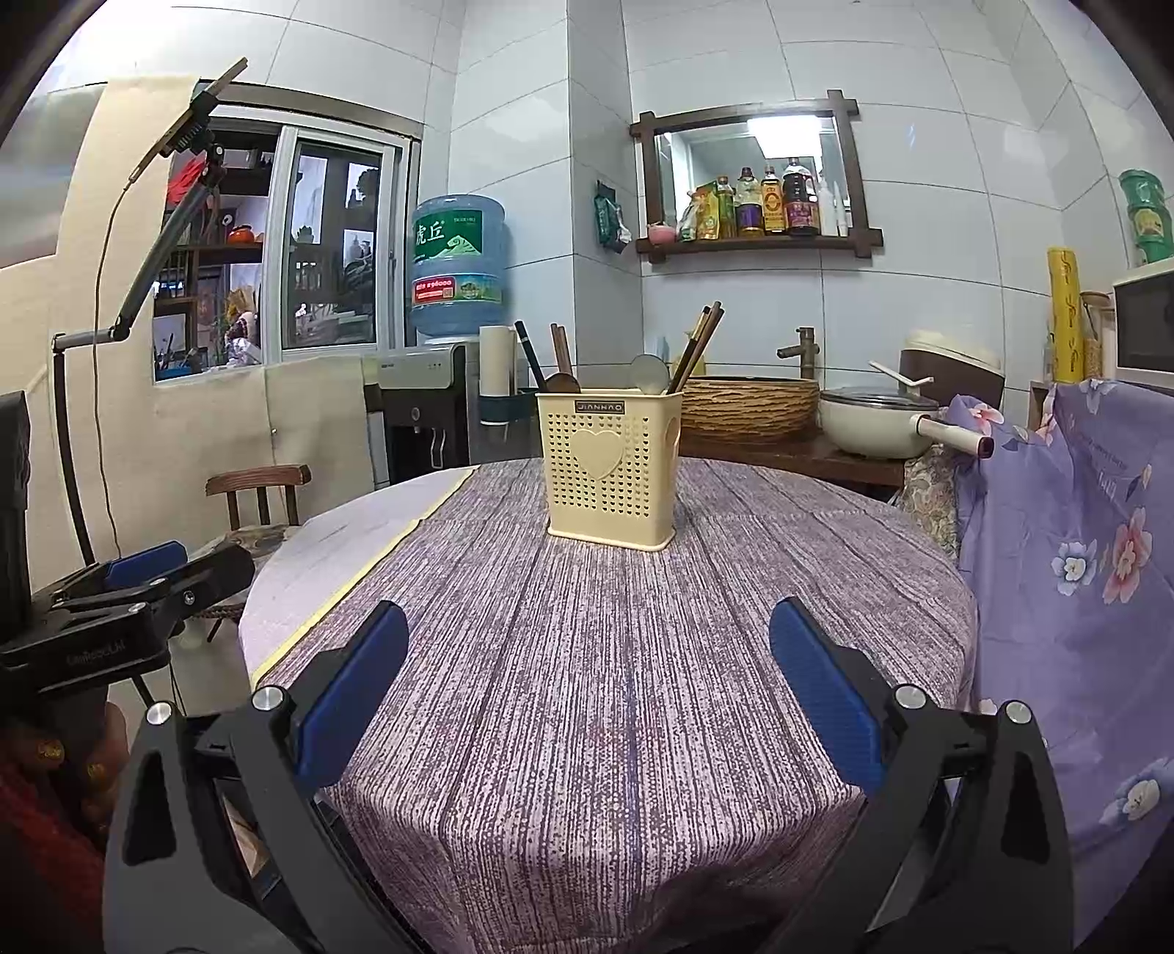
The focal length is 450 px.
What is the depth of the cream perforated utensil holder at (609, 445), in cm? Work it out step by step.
Actual size: about 13.7 cm
Opposite edges: (544, 464), (676, 472)
Size in pixels = sqrt((676 - 544)^2 + (472 - 464)^2) = 132 px
Depth = focal length * actual size / size in pixels = 450 * 13.7 / 132 = 46.7 cm
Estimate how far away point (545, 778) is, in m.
0.18
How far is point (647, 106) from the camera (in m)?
1.21
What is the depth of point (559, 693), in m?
0.24
